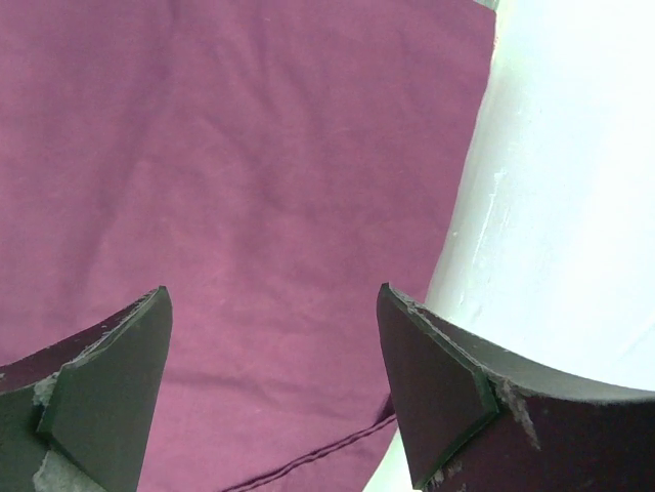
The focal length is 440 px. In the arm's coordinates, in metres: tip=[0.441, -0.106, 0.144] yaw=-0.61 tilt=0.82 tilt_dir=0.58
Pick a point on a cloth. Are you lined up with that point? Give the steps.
Cloth: pixel (110, 148)
Where the gripper would land if it went straight down: (195, 245)
Offset right in the picture ≈ -0.047 m
Offset up in the picture ≈ 0.059 m
Picture right, in the arm's axes = (cos(yaw), sin(yaw)) = (cos(-0.61), sin(-0.61)) = (0.820, -0.573)
Picture up, in the arm's axes = (-sin(yaw), cos(yaw)) = (0.573, 0.820)
Move = offset right × picture right + offset up × picture up = -0.047 × (0.820, -0.573) + 0.059 × (0.573, 0.820) = (-0.005, 0.075) m
Target = tip + move = (0.441, -0.106) + (-0.005, 0.075) = (0.436, -0.031) m
Length of the move = √((-0.005)² + 0.075²) = 0.075 m
Lined up (within 0.02 m)? 0.075 ≥ 0.02, so no
